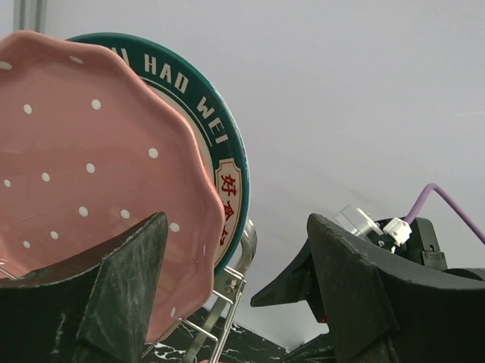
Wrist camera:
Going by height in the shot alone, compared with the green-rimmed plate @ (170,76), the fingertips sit lower.
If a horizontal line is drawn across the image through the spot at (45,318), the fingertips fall above it.
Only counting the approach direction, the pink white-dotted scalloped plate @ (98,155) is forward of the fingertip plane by 48 mm.
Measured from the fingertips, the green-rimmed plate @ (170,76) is 118 mm away.
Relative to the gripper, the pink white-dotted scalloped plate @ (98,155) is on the left.
